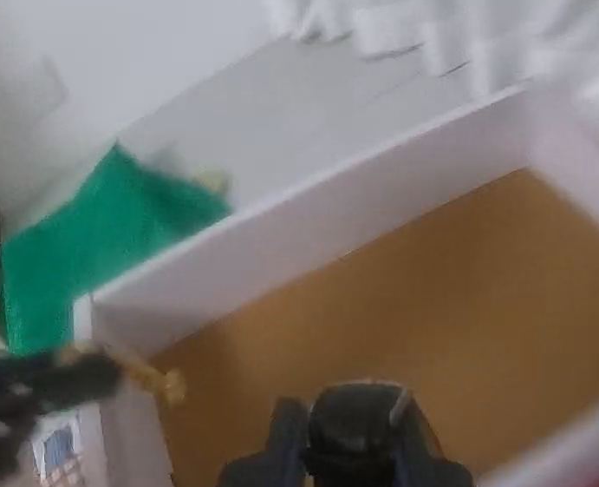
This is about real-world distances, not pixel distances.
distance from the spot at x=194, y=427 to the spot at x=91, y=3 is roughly 72.9 cm
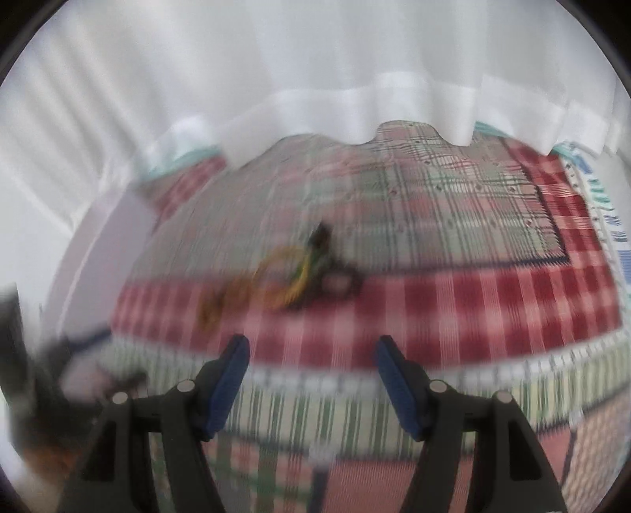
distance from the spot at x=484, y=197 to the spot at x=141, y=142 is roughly 65.8 cm
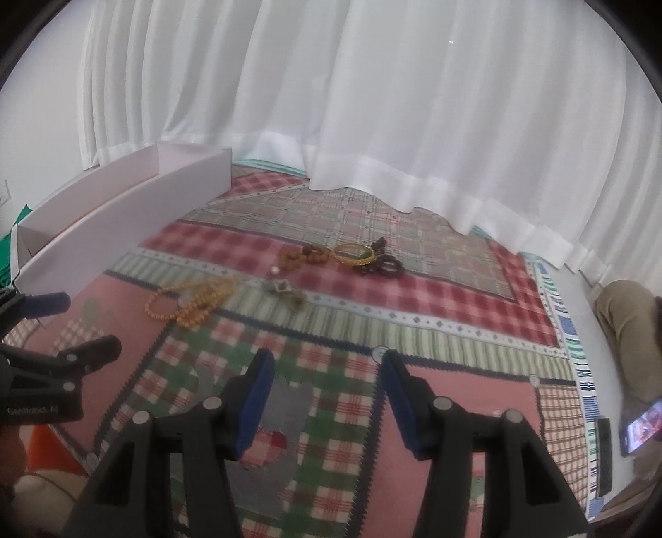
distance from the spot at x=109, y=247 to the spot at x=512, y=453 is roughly 47.3 cm
